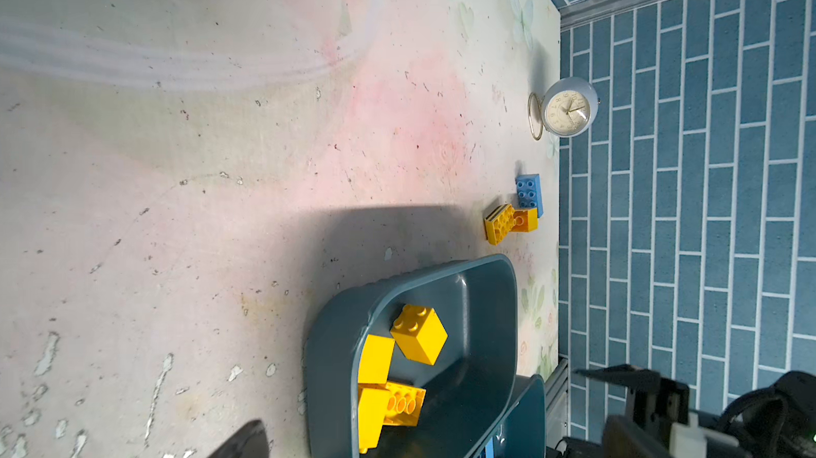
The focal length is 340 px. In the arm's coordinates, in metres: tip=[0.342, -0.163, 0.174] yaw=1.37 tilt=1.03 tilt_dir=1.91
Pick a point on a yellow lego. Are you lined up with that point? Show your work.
Yellow lego: pixel (417, 327)
Where the gripper would land if it went straight down: (183, 331)
Offset right in the image: about 0.165 m
Offset up in the image: about -0.031 m
Image right, in the arm's axes = (cos(yaw), sin(yaw)) = (cos(1.37), sin(1.37)) = (0.199, 0.980)
Image up, in the arm's axes = (-sin(yaw), cos(yaw)) = (-0.980, 0.199)
Move = offset right * image right + offset up * image up = 0.165 * (0.199, 0.980) + (-0.031) * (-0.980, 0.199) = (0.063, 0.156) m
Target = tip + move = (0.342, -0.163) + (0.063, 0.156) = (0.405, -0.007) m
Length of the move = sqrt(0.063^2 + 0.156^2) = 0.168 m
Lined up (within 0.02 m)? 0.168 >= 0.02, so no
